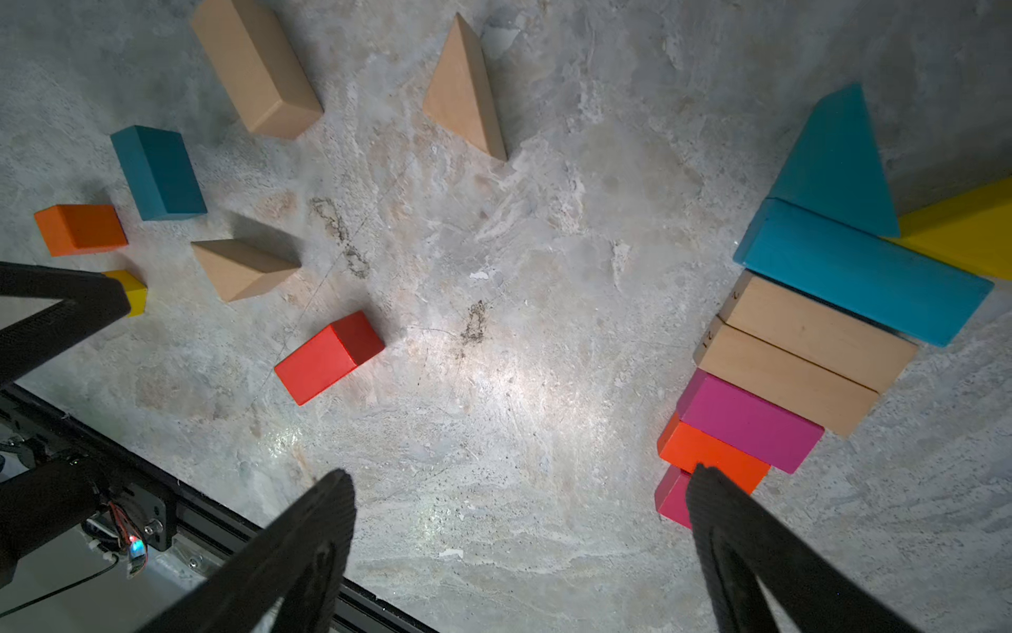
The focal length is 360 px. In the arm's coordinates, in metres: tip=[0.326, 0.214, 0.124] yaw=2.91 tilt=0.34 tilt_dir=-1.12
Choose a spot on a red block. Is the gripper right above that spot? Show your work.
Red block: at (346, 344)
Where the gripper would land: (562, 361)
Error right in the image ≈ -0.126 m
Error up in the image ≈ 0.009 m
Image right, in the arm's axes = (cos(yaw), sin(yaw)) = (cos(2.91), sin(2.91)) = (-0.973, 0.230)
Image up, in the arm's axes = (-sin(yaw), cos(yaw)) = (-0.230, -0.973)
Move = error right × image right + error up × image up = -0.126 × (-0.973, 0.230) + 0.009 × (-0.230, -0.973) = (0.121, -0.038) m
Target = tip + move = (0.326, 0.214) + (0.121, -0.038) = (0.447, 0.176) m
Length of the move = √(0.121² + (-0.038)²) = 0.127 m
Lined up (within 0.02 m)? 0.127 ≥ 0.02, so no
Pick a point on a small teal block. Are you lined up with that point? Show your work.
Small teal block: at (824, 258)
Where the gripper would land: (562, 361)
Error right in the image ≈ 0.114 m
Error up in the image ≈ 0.060 m
Image right, in the arm's axes = (cos(yaw), sin(yaw)) = (cos(2.91), sin(2.91)) = (-0.973, 0.230)
Image up, in the arm's axes = (-sin(yaw), cos(yaw)) = (-0.230, -0.973)
Move = error right × image right + error up × image up = 0.114 × (-0.973, 0.230) + 0.060 × (-0.230, -0.973) = (-0.125, -0.032) m
Target = tip + move = (0.326, 0.214) + (-0.125, -0.032) = (0.201, 0.182) m
Length of the move = √((-0.125)² + (-0.032)²) = 0.129 m
Lined up (within 0.02 m)? 0.129 ≥ 0.02, so no
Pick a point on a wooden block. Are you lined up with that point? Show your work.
Wooden block: at (237, 27)
Where the gripper would land: (562, 361)
Error right in the image ≈ -0.171 m
Error up in the image ≈ 0.168 m
Image right, in the arm's axes = (cos(yaw), sin(yaw)) = (cos(2.91), sin(2.91)) = (-0.973, 0.230)
Image up, in the arm's axes = (-sin(yaw), cos(yaw)) = (-0.230, -0.973)
Move = error right × image right + error up × image up = -0.171 × (-0.973, 0.230) + 0.168 × (-0.230, -0.973) = (0.128, -0.203) m
Target = tip + move = (0.326, 0.214) + (0.128, -0.203) = (0.454, 0.011) m
Length of the move = √(0.128² + (-0.203)²) = 0.240 m
Lined up (within 0.02 m)? 0.240 ≥ 0.02, so no
